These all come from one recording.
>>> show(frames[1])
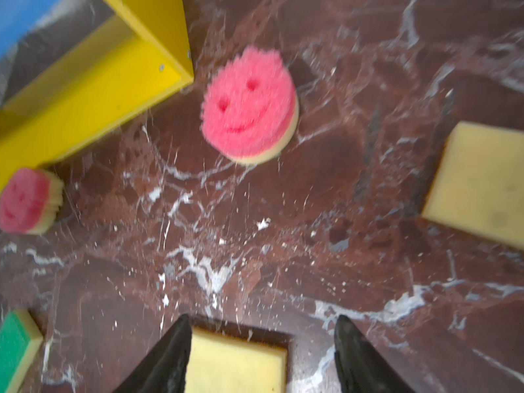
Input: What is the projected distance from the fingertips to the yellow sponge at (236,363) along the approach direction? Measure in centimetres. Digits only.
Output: 5.1
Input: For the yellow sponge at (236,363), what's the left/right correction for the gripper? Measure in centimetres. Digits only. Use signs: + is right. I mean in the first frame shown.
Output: -1.9
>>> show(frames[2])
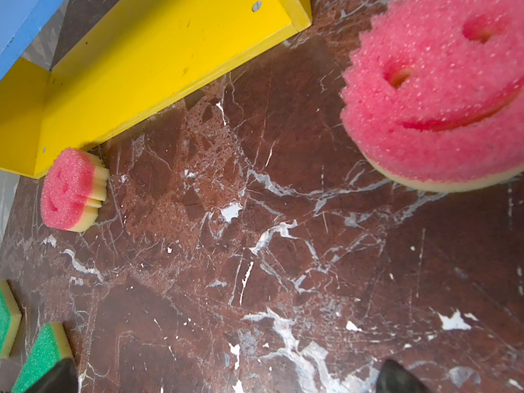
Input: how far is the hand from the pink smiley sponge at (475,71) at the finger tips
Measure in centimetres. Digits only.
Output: 15.9
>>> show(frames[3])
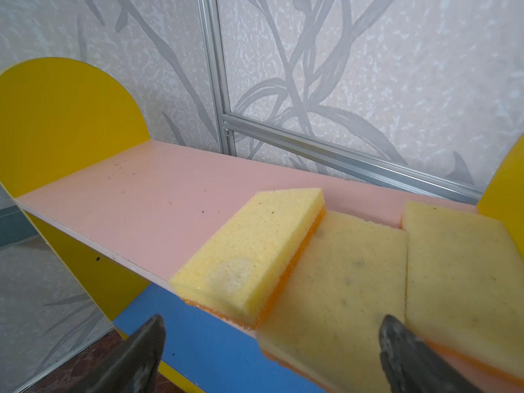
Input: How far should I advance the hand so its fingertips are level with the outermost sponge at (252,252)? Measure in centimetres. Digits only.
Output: 5.8
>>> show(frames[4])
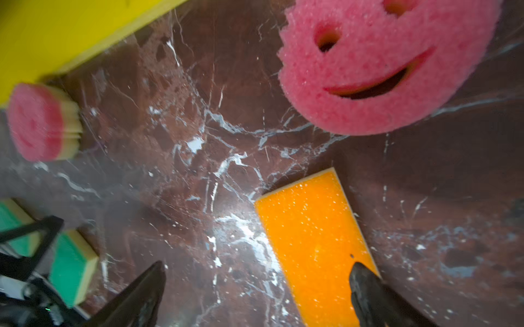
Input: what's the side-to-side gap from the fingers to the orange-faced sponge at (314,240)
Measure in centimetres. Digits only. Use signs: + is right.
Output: 4.9
